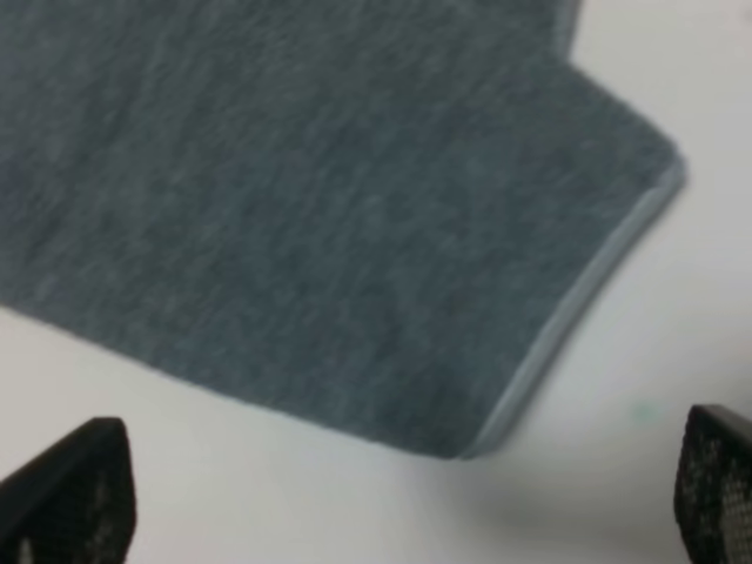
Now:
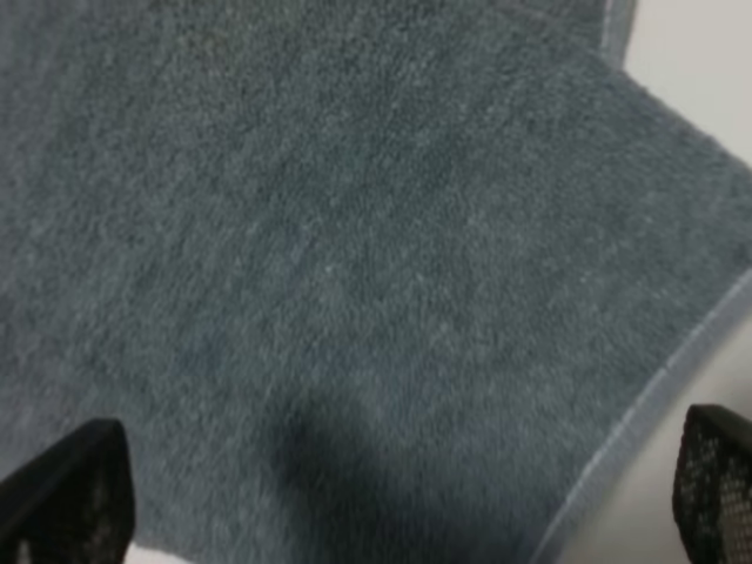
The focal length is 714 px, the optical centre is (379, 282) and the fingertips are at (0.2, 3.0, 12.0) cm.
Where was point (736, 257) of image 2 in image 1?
[642, 180]
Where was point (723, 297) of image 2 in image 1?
[633, 208]
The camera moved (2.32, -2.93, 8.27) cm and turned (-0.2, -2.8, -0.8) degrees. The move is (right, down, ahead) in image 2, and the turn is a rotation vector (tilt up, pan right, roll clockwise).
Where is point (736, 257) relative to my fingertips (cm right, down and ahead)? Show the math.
Same point in image 1: (642, 180)
Lens distortion: small
With the camera's turn undone = (642, 180) rotated by (0.2, 2.8, 0.8) degrees = (684, 179)
Parallax in y = 179 - 257 = -78 px
Pixels from centre = 179 - 282 = -103 px
Depth = (focal length * move down - pixels from centre * move ahead) / parallax = (714 * (-2.93) - (-103) * 8.27) / (-78) = (-2092.02 - (-851.81)) / (-78) = -1240.21 / (-78) = 15.9 cm
Right of the camera ~ 7.8 cm
Down from the camera ~ -0.6 cm
Offset = (right, down, depth) - fingertips = (7.8, -0.6, 15.9) - (0.2, 3.0, 12.0) = (7.6, -3.6, 3.9) cm
If I closed now, would that point be between the fingertips? no
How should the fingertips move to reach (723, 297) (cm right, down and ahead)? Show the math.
Same point in image 1: (633, 208)
Lens distortion: small
With the camera's turn undone = (633, 208) rotated by (0.2, 2.8, 0.8) degrees = (674, 208)
Parallax in y = 208 - 297 = -89 px
Pixels from centre = 208 - 282 = -74 px
Depth = (focal length * move down - pixels from centre * move ahead) / parallax = (714 * (-2.93) - (-74) * 8.27) / (-89) = (-2092.02 - (-611.98)) / (-89) = -1480.04 / (-89) = 16.6 cm
Right of the camera = (x - centre x) * depth / focal length = (723 - 379) * 16.6 / 714 = 8.0 cm
Down from the camera = (y - centre y) * depth / focal length = (297 - 282) * 16.6 / 714 = 0.3 cm
Offset = (right, down, depth) - fingertips = (8.0, 0.3, 16.6) - (0.2, 3.0, 12.0) = (7.8, -2.7, 4.6) cm
If I closed now, would that point be between the fingertips? no
